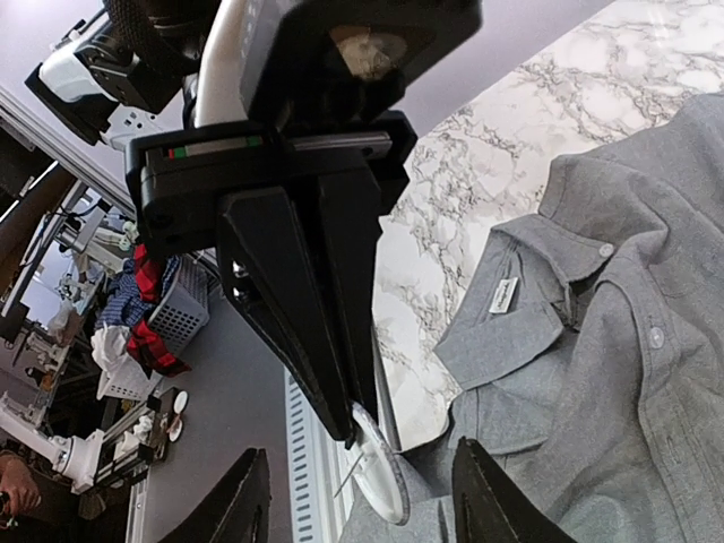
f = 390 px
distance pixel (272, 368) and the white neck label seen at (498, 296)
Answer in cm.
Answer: 30.5
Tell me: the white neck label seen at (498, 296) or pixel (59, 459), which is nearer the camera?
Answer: white neck label seen at (498, 296)
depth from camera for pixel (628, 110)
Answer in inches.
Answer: 12.7
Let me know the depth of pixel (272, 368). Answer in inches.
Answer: 19.3
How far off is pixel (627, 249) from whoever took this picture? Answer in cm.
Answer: 19.1
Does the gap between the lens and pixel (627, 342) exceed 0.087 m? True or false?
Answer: true
